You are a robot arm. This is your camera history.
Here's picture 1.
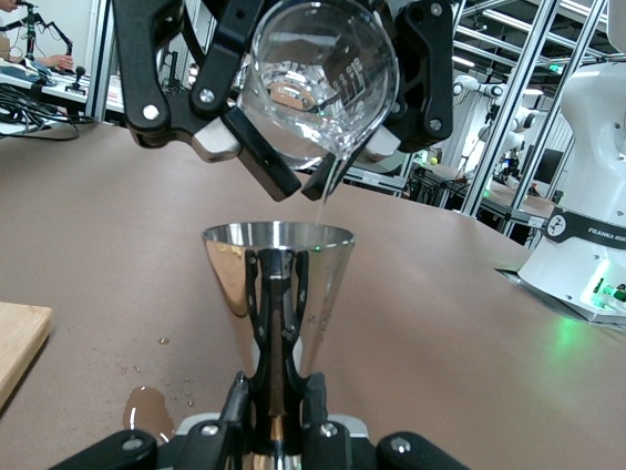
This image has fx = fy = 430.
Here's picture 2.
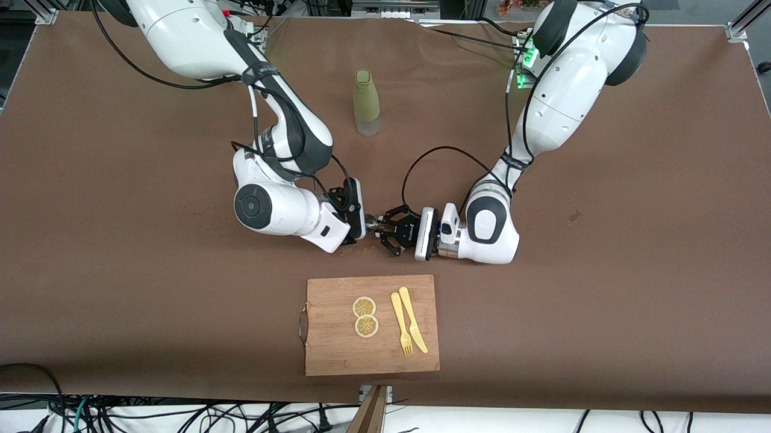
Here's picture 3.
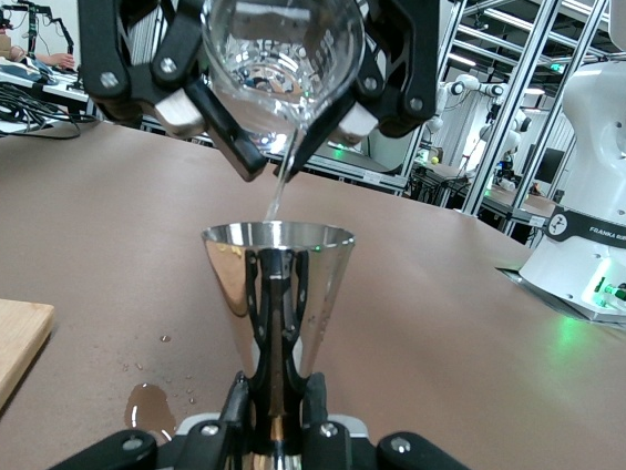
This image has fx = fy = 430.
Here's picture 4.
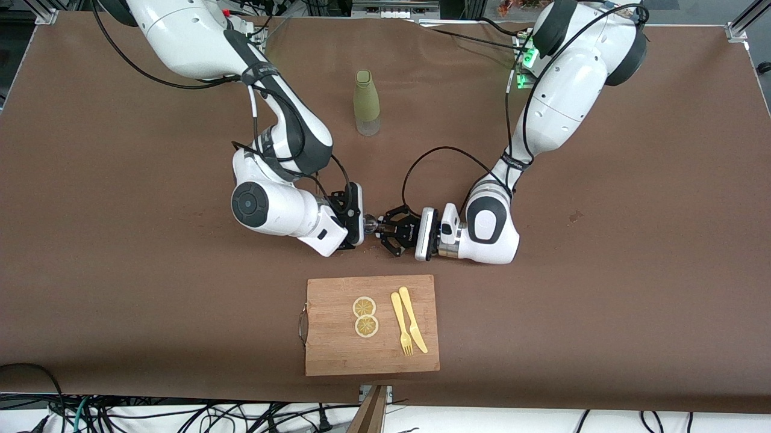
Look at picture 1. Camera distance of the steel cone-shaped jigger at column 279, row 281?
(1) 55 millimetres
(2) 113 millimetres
2

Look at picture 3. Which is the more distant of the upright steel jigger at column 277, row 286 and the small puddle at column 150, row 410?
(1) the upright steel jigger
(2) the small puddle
2

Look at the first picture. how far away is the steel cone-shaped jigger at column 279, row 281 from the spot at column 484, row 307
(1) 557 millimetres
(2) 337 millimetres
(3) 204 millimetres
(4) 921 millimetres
1

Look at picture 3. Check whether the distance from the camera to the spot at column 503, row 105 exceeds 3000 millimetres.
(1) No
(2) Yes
1

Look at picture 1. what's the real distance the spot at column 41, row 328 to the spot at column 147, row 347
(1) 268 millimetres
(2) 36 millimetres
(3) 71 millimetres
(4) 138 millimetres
3

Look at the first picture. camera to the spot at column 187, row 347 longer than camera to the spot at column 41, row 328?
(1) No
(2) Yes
2

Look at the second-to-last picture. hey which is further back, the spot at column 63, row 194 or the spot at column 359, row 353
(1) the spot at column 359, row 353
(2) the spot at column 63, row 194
2

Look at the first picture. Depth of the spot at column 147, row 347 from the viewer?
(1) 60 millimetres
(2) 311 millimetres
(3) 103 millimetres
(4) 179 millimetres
2

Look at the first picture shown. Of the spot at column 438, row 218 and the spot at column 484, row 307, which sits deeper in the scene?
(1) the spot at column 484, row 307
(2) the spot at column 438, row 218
2

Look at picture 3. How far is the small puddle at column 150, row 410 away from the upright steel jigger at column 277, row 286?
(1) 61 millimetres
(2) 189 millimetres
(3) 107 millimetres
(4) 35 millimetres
2

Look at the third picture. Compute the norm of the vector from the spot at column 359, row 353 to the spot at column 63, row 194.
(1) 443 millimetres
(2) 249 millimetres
1

